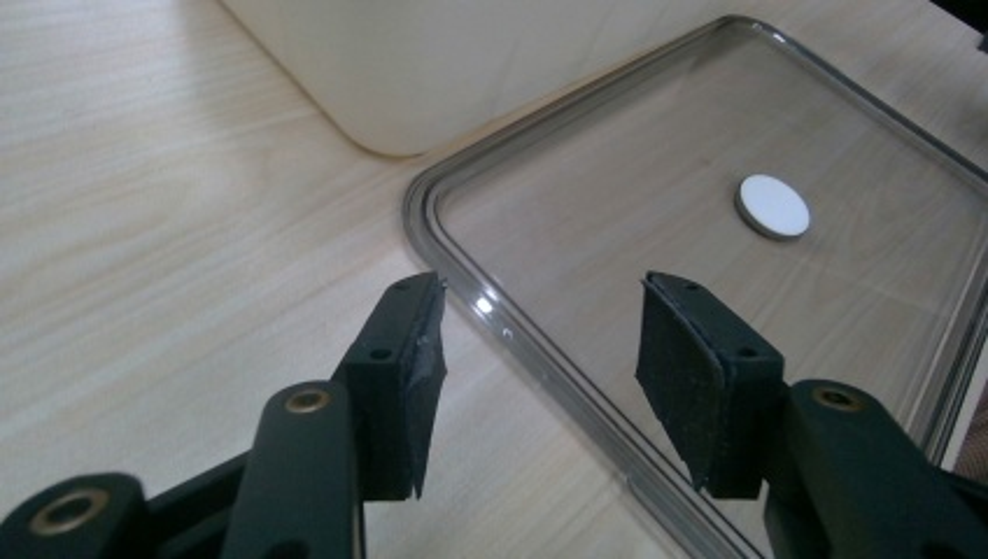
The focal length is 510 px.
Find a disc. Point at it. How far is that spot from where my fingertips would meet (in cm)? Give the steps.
Where the fingertips would meet: at (537, 313), depth ≈ 11.4 cm
Disc: at (774, 206), depth ≈ 23.5 cm
Ahead = object depth − fingertip depth = 23.5 − 11.4 = 12.1 cm
Right of the fingertips ≈ 12.1 cm
Down from the fingertips ≈ -4.2 cm
Total distance = √(ahead² + right² + down²) = √(12.1² + 12.1² + (-4.2)²) = 17.6 cm
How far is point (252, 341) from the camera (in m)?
0.154
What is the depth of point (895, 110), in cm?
32.7
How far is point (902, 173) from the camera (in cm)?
29.0
